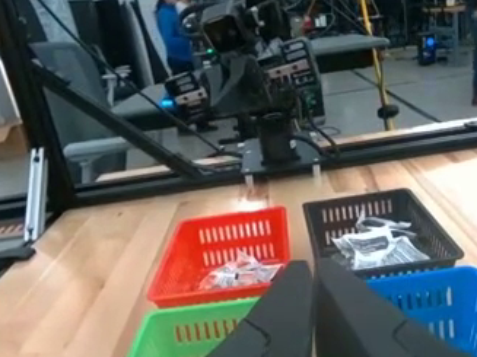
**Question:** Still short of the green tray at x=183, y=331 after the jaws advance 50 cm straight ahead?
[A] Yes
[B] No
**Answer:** B

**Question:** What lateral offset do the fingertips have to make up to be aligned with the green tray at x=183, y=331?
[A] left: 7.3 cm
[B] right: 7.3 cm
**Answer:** A

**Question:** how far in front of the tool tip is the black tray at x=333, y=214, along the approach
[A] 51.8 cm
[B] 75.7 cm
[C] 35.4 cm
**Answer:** C

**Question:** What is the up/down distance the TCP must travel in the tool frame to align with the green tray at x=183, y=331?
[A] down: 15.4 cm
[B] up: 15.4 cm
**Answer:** A

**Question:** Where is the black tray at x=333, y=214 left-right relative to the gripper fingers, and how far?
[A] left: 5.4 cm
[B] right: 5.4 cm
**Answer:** B

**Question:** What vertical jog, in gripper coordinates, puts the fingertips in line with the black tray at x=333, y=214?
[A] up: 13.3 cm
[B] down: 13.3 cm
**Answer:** B

